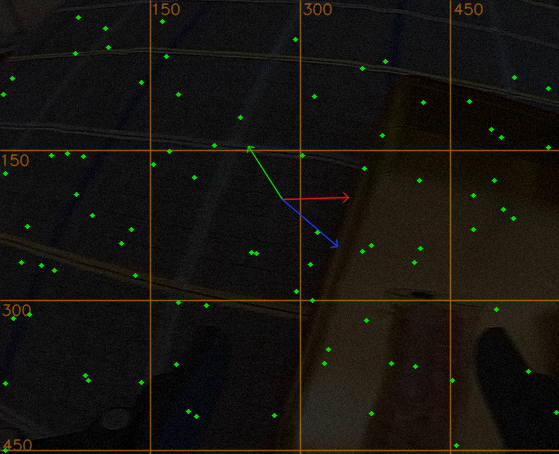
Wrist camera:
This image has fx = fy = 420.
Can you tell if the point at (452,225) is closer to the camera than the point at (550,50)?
yes
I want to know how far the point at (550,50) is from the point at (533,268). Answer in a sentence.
distance from the point at (550,50) to the point at (533,268) is roughly 10.8 inches
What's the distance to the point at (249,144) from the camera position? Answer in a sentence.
Seen from the camera, the point at (249,144) lies at a depth of 11.5 inches.
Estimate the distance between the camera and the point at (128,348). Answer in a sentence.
Seen from the camera, the point at (128,348) lies at a depth of 8.7 inches.
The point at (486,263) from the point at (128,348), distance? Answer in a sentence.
The distance separating the point at (486,263) and the point at (128,348) is roughly 8.3 inches.
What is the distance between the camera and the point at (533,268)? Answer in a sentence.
The distance from the camera to the point at (533,268) is 8.6 inches.
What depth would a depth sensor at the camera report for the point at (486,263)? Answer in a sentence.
In camera coordinates, the point at (486,263) has a depth of 8.9 inches.
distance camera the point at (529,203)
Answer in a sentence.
From the viewpoint of this photo, the point at (529,203) is 9.6 inches away.
